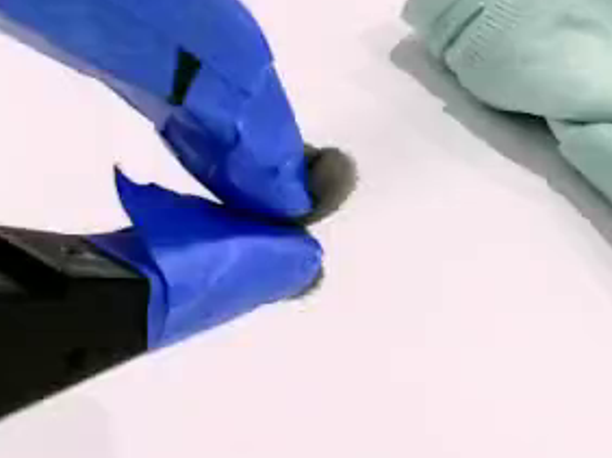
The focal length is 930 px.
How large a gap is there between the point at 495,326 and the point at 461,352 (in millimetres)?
11

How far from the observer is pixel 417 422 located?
0.161 metres

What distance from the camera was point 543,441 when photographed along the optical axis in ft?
0.508

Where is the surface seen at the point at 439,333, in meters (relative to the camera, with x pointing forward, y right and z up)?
(0.180, 0.026, -0.023)

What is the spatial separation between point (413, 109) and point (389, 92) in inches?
0.50

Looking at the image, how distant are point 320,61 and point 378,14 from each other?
42mm

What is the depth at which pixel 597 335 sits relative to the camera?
17.6 centimetres

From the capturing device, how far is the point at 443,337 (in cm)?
17.9

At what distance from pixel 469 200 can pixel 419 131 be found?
3.7 centimetres

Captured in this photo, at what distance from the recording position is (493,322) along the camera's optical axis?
0.594 feet

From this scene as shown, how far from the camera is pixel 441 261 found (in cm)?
19.9

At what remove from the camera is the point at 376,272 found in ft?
0.647

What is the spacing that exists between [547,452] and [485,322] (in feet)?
0.117

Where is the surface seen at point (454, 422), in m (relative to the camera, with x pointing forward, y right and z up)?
(0.160, 0.026, -0.037)

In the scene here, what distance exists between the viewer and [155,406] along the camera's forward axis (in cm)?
16.9

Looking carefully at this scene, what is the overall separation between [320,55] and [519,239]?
0.114 m

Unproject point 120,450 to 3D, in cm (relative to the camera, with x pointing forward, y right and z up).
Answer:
(16.1, -3.1, -4.1)

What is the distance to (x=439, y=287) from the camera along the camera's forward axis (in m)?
0.191
